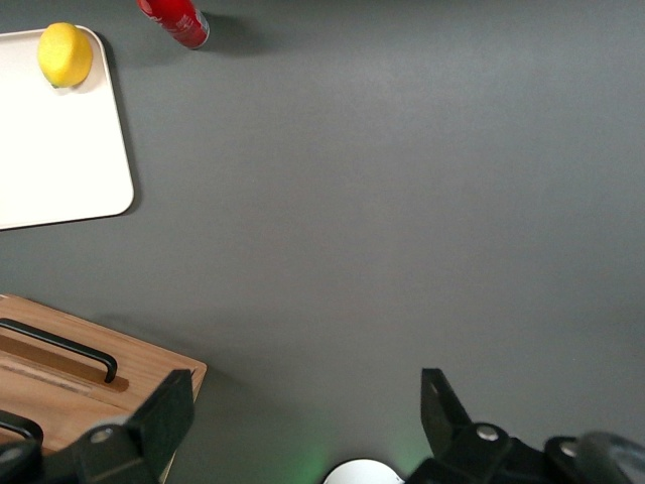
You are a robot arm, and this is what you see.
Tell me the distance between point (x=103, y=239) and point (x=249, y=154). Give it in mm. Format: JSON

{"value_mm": 261}

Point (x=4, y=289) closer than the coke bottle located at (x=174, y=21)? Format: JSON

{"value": false}

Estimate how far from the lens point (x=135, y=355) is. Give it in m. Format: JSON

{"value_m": 0.574}

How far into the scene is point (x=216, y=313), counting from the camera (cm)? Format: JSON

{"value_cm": 61.5}

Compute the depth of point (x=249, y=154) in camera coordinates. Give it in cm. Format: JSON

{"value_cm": 58.0}

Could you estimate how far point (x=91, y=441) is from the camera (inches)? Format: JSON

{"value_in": 3.7}

